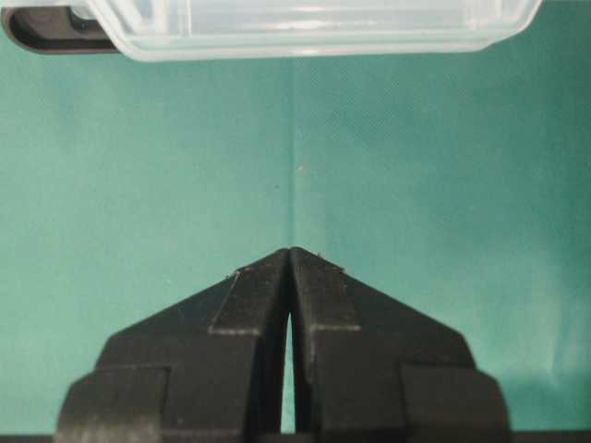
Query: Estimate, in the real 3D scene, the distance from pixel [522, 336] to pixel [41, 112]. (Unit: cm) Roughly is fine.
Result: approximately 28 centimetres
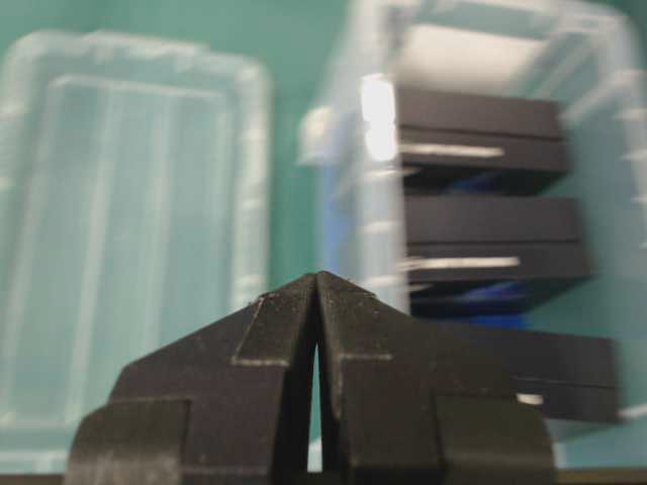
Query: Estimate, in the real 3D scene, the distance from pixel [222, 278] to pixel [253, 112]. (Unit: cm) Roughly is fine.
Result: approximately 14 centimetres
